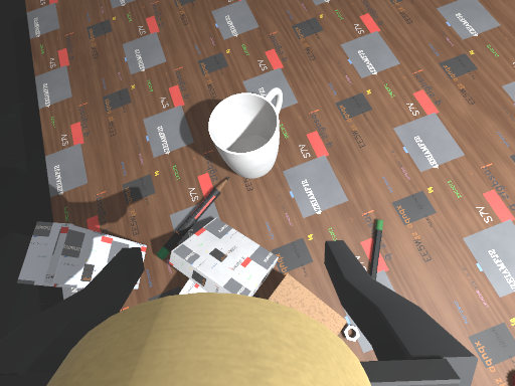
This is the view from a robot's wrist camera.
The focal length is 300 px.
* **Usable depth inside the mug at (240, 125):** 9.0 cm
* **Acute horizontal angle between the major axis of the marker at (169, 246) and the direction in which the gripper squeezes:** 49 degrees
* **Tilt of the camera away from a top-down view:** 20 degrees
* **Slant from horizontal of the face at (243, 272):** 43 degrees
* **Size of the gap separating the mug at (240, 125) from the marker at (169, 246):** 1.1 cm
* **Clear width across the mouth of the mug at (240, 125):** 8.3 cm
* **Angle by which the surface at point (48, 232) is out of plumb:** 90 degrees
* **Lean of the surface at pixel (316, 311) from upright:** 90 degrees
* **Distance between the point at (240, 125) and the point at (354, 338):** 31.8 cm
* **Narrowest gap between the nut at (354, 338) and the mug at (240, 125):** 22.4 cm
